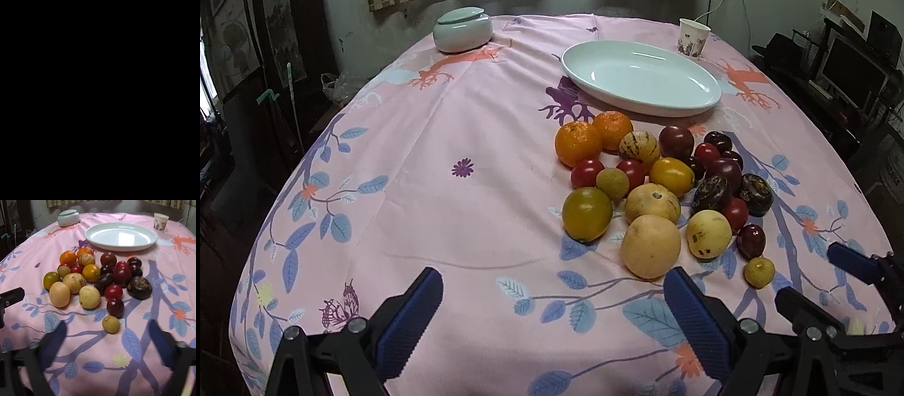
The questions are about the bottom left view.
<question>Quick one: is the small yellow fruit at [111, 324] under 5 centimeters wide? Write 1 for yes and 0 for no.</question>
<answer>1</answer>
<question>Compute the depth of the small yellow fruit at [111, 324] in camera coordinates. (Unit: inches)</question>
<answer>6.3</answer>
